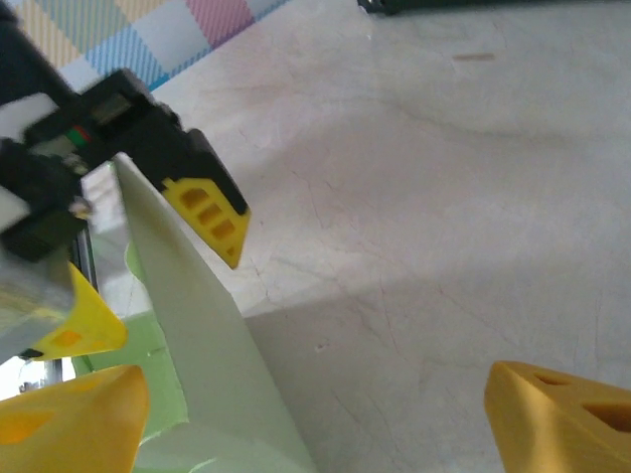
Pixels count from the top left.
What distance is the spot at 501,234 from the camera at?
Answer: approximately 11.0 inches
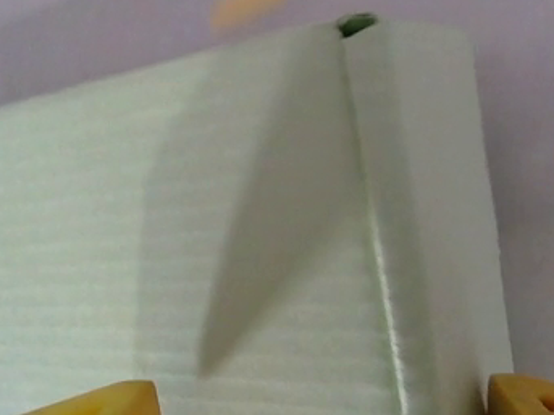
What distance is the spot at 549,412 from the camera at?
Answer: approximately 3.1 inches
